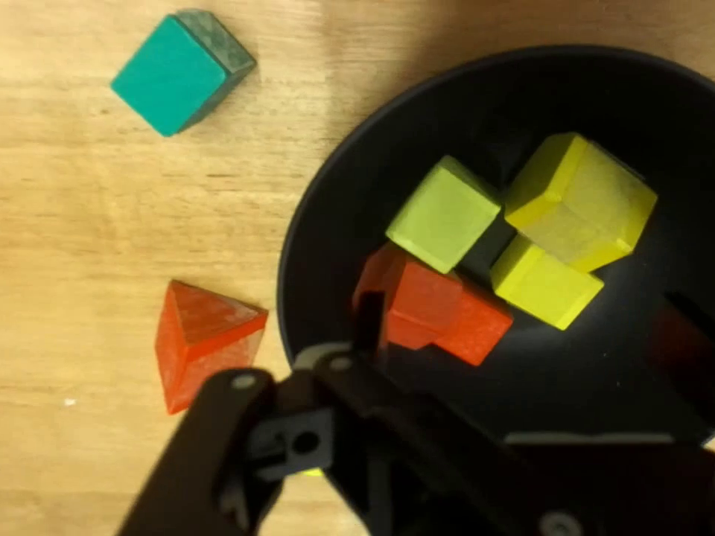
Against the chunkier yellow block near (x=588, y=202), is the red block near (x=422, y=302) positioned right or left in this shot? left
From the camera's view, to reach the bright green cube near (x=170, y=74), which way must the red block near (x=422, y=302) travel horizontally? left
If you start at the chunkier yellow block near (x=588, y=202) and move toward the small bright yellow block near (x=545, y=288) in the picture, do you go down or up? down
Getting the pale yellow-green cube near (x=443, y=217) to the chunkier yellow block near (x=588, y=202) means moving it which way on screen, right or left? right
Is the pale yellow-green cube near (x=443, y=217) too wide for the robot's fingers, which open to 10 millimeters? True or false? true
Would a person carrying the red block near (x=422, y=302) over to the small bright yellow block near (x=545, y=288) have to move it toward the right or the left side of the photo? right
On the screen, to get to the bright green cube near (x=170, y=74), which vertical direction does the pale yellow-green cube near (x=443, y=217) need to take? up
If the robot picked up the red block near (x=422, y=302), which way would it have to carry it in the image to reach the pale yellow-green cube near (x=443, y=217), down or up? up
